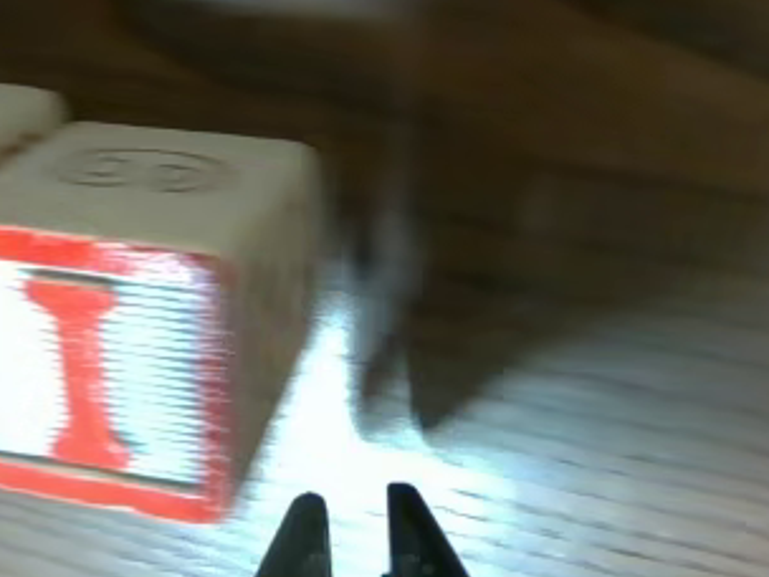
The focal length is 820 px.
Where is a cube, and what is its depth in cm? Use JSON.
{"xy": [125, 249], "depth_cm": 6.8}
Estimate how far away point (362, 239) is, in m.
0.096
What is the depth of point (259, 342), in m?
0.078
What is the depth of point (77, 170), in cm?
8.2
